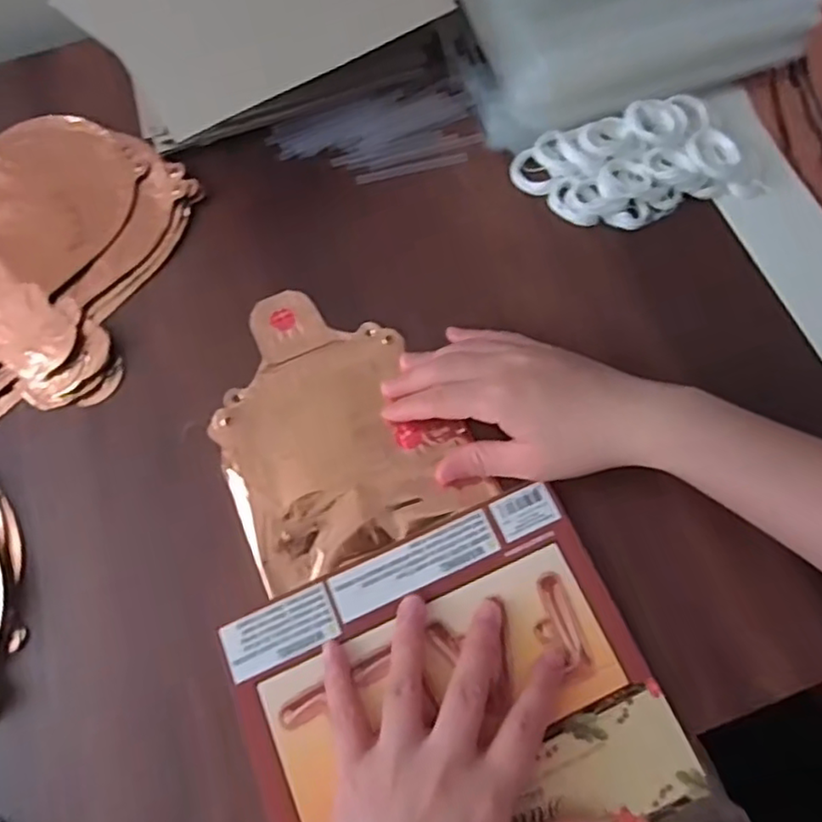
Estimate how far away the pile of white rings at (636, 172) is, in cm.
41.8
